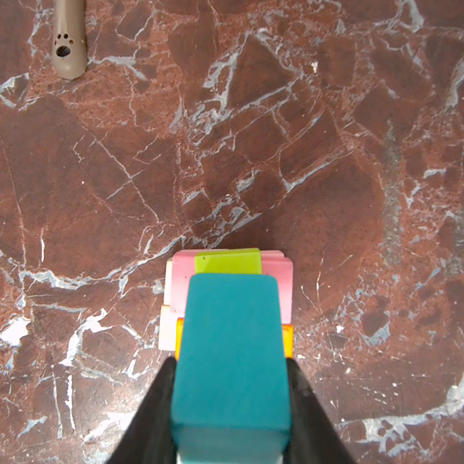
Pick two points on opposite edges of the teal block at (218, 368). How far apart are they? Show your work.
Actual size ≈ 3.0 cm
Endpoints: (177, 368), (286, 368)
Apparent size = 286 - 177 = 109 px
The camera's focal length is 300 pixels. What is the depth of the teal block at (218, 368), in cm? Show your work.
Distance from the camera = focal length · actual size / apparent size = 300 · 3.0 / 109 = 8.3 cm
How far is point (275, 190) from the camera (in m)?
0.194
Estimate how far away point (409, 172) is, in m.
0.193
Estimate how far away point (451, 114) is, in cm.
19.3
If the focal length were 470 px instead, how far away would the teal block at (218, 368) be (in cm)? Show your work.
Distance from the camera = focal length · actual size / apparent size = 470 · 3.0 / 109 = 12.9 cm
